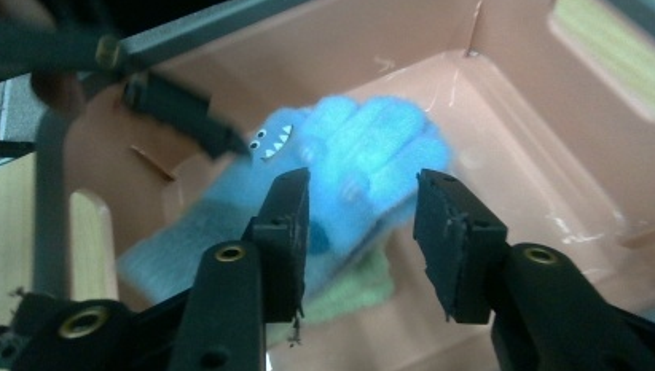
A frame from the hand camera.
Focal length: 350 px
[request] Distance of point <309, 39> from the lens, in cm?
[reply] Roughly 20.3cm
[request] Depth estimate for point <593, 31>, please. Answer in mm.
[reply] Roughly 162mm
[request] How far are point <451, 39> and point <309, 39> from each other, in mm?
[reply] Roughly 107mm
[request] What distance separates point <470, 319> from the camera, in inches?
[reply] Roughly 3.1in
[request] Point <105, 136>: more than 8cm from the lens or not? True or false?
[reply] True
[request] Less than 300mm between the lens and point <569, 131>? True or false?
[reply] True
